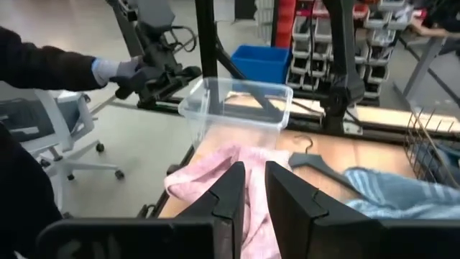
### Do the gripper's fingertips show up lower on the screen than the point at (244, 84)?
yes

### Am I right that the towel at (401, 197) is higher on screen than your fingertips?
no

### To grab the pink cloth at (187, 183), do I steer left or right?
left

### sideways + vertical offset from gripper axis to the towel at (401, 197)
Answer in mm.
298 mm to the right, 203 mm down

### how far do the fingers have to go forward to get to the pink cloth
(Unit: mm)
about 283 mm

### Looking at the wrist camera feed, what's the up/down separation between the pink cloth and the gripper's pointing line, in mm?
195 mm down

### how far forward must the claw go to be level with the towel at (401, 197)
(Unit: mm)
about 251 mm

